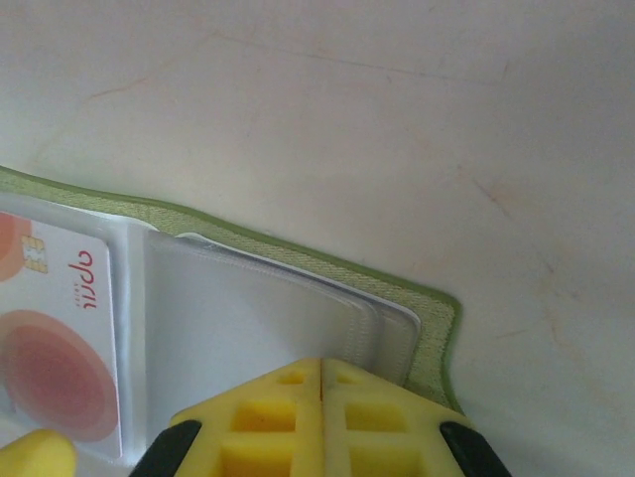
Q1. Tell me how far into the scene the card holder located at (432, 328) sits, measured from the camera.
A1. 8.1 centimeters

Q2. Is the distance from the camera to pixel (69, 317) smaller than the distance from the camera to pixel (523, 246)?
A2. no

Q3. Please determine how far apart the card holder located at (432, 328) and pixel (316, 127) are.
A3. 4.8 centimeters

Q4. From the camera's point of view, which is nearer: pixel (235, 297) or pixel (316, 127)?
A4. pixel (316, 127)

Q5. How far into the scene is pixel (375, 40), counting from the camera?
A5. 7.1 centimeters

